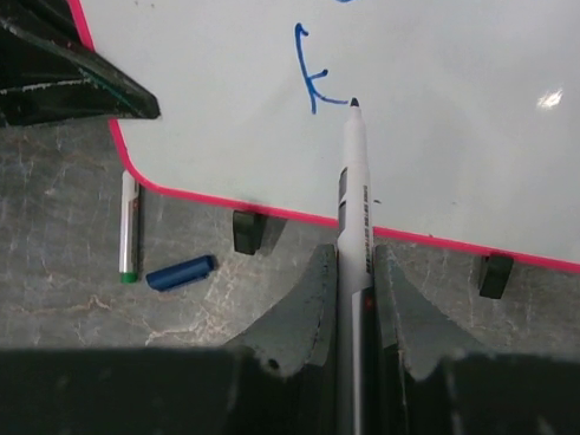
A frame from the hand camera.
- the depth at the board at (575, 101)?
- 208mm
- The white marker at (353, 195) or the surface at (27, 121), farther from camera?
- the surface at (27, 121)
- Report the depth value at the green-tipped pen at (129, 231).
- 352mm
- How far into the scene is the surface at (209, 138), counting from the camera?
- 298mm
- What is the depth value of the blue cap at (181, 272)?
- 341mm
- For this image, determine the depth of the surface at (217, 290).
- 345mm
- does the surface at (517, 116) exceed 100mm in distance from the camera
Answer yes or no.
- yes
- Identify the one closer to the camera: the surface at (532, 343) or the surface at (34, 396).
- the surface at (34, 396)
